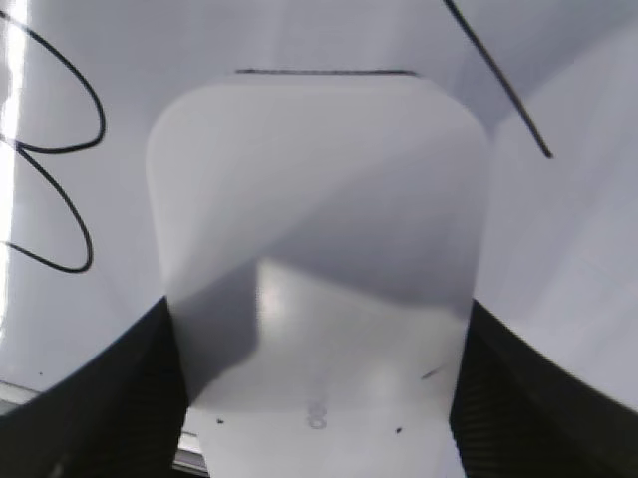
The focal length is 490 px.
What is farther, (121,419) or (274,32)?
(274,32)

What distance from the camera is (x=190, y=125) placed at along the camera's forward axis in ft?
0.28

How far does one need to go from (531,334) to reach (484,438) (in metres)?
0.13

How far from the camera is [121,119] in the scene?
18.5cm

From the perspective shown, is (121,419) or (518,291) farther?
(518,291)

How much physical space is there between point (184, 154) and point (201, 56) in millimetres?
101

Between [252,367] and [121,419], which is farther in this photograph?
[252,367]

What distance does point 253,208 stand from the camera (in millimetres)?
88

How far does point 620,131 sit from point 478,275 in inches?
2.82

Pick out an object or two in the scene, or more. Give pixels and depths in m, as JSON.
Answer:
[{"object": "eraser", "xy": [320, 198], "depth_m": 0.087}]

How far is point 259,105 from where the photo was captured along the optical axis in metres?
0.08

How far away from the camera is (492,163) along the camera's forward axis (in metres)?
0.18

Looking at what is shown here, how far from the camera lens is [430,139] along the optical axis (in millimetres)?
83

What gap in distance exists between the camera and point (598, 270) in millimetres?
192

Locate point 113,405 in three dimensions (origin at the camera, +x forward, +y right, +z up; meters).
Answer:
(0.075, -0.032, -0.028)

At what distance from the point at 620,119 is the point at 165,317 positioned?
0.525 ft

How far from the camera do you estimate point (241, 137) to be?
0.08 m

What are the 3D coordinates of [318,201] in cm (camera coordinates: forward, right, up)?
(8.7, -0.1, 0.3)
